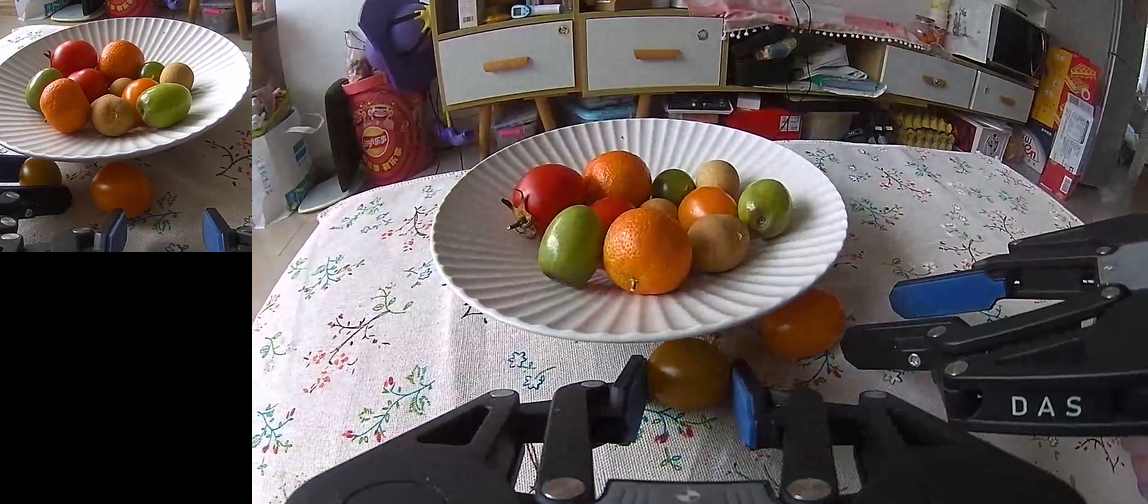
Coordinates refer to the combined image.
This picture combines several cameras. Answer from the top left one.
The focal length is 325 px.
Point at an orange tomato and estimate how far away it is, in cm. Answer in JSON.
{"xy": [121, 187], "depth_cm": 16.7}
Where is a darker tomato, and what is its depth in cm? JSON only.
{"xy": [40, 171], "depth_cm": 17.8}
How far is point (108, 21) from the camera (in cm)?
30.7
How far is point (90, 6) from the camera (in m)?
1.280
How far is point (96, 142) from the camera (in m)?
0.192
